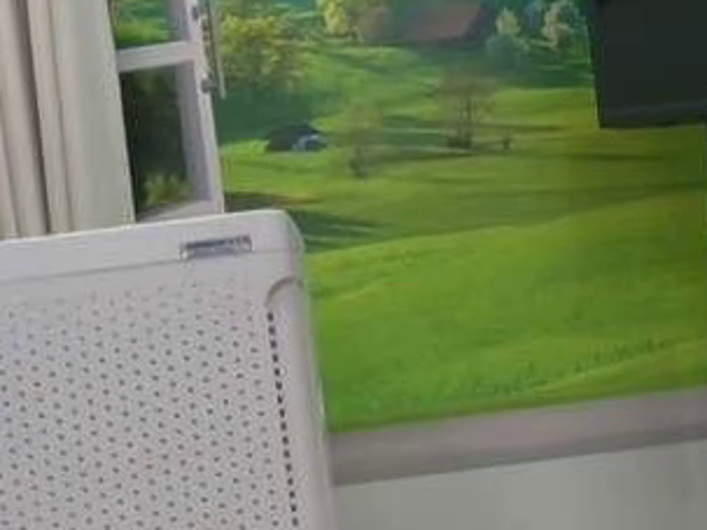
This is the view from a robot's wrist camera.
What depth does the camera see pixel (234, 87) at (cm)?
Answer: around 146.7 centimeters
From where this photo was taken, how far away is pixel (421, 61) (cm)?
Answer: around 145.9 centimeters
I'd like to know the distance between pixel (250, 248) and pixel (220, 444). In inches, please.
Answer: around 7.8 inches
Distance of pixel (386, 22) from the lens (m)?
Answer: around 1.465 meters
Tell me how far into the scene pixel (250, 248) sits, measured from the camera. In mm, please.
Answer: around 923 millimeters
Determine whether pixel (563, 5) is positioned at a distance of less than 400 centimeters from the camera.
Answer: yes
